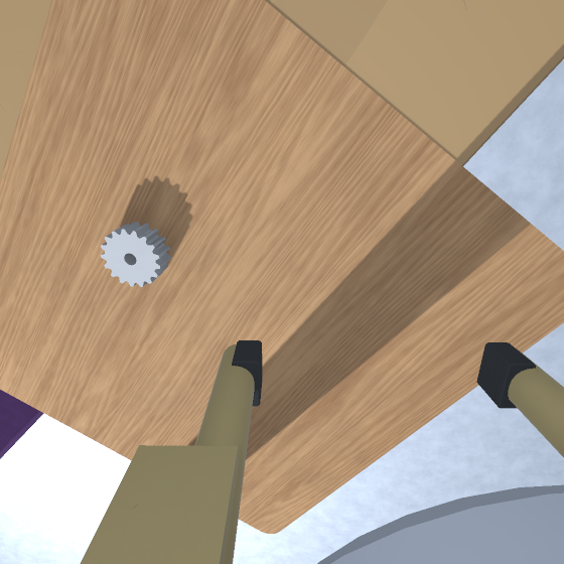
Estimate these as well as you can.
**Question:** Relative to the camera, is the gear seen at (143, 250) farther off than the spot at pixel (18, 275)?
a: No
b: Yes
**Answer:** a

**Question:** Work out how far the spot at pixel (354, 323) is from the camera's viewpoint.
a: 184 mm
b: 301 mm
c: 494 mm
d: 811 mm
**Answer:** b

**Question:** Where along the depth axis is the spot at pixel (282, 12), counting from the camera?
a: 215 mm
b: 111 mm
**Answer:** a

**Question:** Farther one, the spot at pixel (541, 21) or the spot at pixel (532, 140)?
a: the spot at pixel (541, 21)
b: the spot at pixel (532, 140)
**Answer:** b

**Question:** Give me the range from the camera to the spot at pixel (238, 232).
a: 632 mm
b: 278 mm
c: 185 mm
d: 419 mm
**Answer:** b

